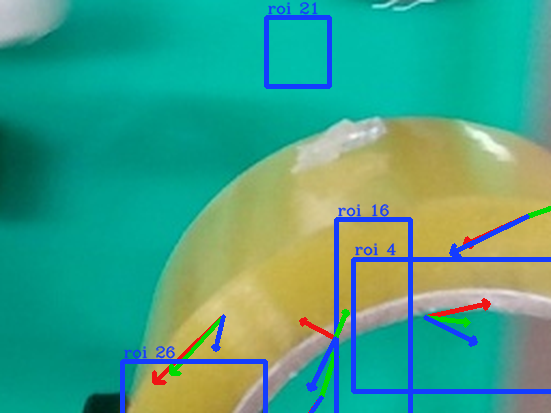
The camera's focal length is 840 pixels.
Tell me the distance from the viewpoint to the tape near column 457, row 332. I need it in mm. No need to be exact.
Approximately 283 mm
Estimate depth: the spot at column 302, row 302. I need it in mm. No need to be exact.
Approximately 123 mm
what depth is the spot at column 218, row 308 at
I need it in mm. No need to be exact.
Approximately 123 mm
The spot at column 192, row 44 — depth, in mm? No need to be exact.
Approximately 267 mm
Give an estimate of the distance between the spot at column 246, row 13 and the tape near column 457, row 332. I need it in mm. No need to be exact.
Approximately 125 mm
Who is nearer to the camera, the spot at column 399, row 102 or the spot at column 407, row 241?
The spot at column 407, row 241
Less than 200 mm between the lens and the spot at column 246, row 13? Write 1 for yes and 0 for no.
0
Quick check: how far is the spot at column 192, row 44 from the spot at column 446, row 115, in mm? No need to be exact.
Approximately 86 mm
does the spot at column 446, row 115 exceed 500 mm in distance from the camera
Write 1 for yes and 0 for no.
0
